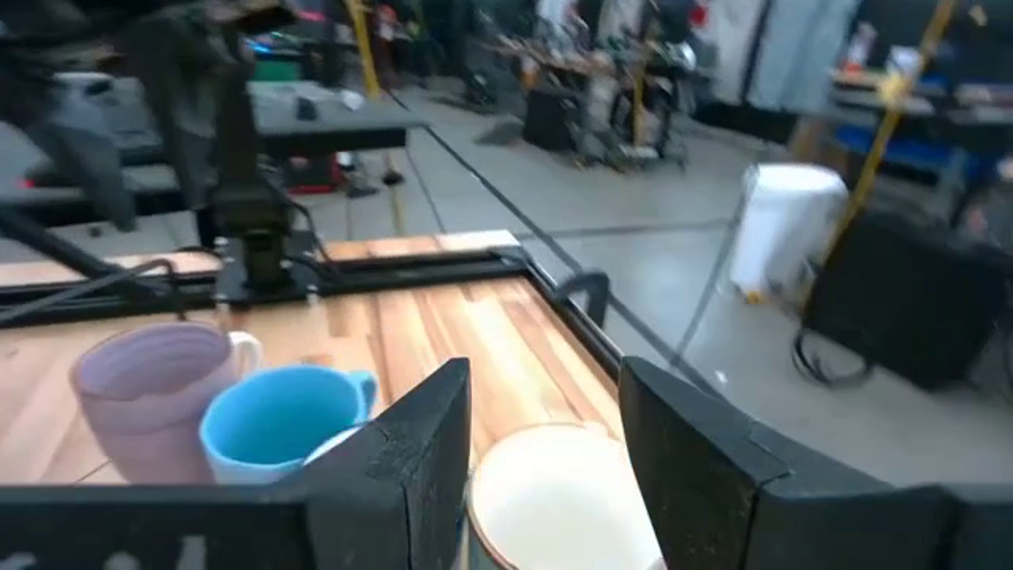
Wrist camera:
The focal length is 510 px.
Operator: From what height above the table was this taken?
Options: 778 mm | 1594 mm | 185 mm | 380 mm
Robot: 380 mm
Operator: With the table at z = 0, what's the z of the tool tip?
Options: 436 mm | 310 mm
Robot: 310 mm
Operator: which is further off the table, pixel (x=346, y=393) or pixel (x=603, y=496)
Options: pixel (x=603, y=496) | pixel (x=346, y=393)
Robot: pixel (x=603, y=496)
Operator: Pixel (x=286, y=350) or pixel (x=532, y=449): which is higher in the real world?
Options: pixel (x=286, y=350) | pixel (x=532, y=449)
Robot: pixel (x=532, y=449)
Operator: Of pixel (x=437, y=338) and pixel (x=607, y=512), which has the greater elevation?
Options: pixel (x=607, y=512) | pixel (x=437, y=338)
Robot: pixel (x=607, y=512)
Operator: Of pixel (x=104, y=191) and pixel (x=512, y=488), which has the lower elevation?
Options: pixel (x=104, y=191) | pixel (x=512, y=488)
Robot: pixel (x=512, y=488)
